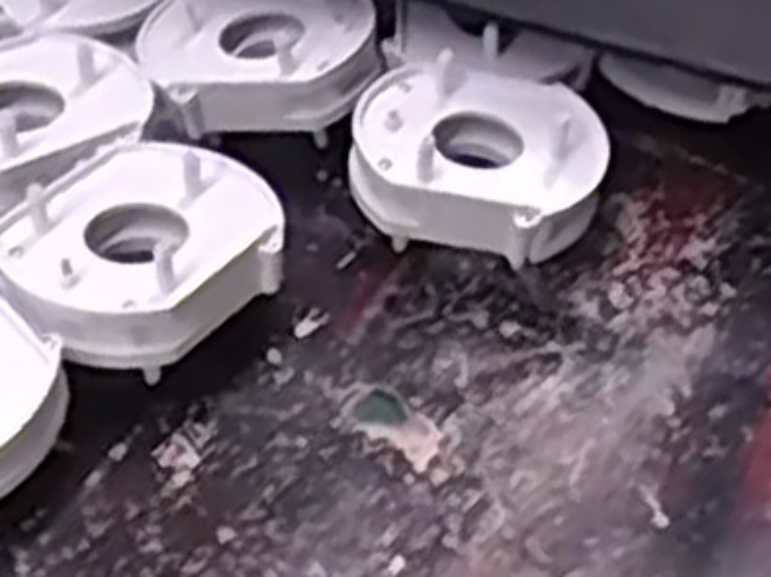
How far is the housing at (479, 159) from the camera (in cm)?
42.6
